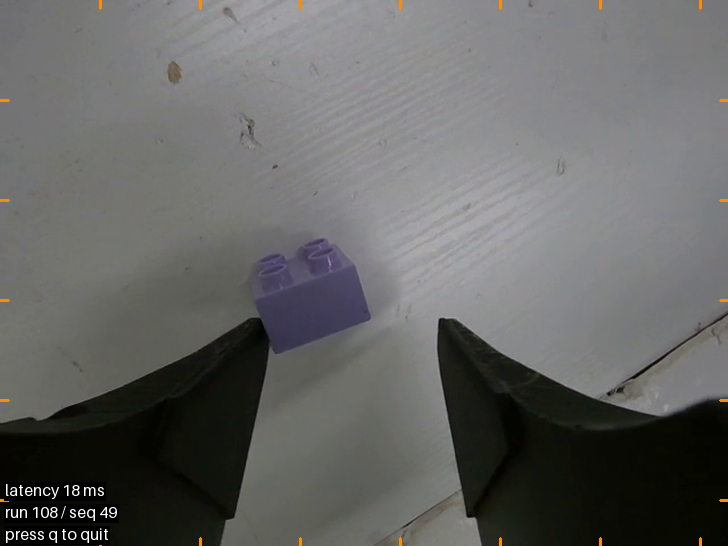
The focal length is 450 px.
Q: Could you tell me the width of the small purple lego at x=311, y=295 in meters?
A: 0.032 m.
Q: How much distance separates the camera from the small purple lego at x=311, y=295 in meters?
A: 0.133 m.
